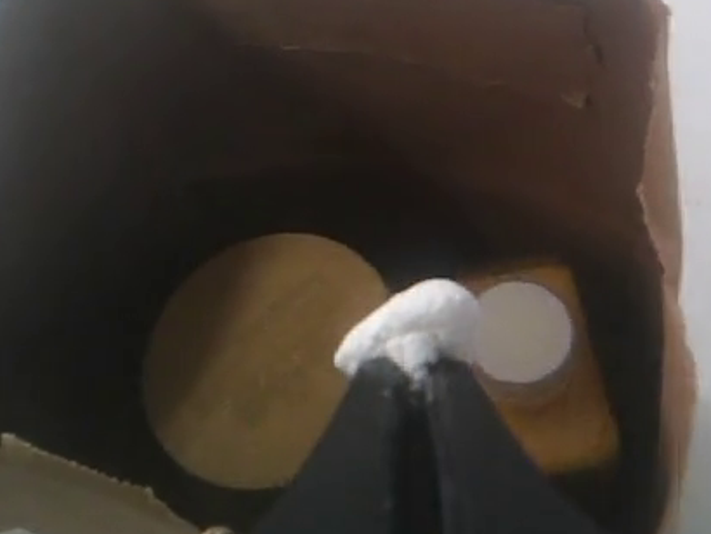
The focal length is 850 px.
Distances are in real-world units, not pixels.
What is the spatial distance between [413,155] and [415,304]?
21.5 centimetres

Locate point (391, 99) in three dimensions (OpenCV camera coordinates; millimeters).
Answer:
(13, -61, 307)

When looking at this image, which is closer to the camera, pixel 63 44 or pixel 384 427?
pixel 384 427

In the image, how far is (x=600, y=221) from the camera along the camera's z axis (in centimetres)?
30.3

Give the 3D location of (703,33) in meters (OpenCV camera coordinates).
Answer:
(0.217, -0.145, 0.516)

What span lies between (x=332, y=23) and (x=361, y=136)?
6.8cm

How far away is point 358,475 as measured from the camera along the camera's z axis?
0.291 ft

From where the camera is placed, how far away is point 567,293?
1.009 ft

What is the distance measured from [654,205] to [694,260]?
0.294 m

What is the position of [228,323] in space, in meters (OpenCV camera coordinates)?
(-0.045, 0.020, 0.309)

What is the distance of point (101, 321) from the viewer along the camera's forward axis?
1.073 feet

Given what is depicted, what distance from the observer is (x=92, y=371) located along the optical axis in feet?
1.055

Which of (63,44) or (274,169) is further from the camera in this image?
(274,169)

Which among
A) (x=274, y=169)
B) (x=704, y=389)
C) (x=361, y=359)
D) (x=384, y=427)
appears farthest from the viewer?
(x=704, y=389)

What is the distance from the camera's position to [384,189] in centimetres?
36.9

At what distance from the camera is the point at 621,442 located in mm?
291

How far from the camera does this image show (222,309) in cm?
31.2

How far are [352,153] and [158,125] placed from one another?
0.078 m

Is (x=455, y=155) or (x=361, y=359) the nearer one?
(x=361, y=359)

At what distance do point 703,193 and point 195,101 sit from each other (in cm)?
28.8

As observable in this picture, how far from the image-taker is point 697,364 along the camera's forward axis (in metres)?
0.424

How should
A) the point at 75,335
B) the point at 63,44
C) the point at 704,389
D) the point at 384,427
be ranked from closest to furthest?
the point at 384,427 < the point at 63,44 < the point at 75,335 < the point at 704,389

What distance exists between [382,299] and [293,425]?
5.2 cm
